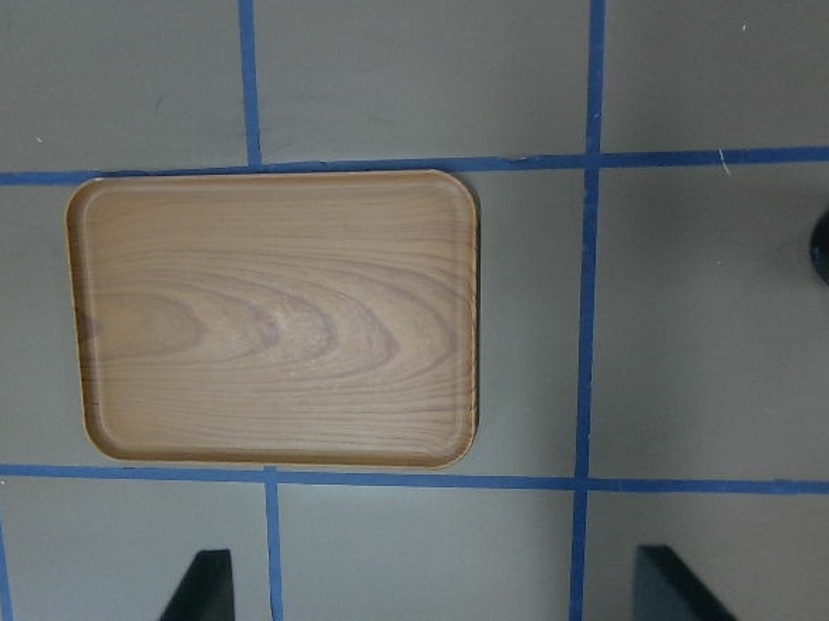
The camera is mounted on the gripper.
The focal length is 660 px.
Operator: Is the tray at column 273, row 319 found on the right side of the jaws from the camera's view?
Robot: No
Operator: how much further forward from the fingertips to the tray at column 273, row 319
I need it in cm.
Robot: 34.4 centimetres
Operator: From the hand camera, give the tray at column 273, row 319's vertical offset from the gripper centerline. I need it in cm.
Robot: 2.5 centimetres up
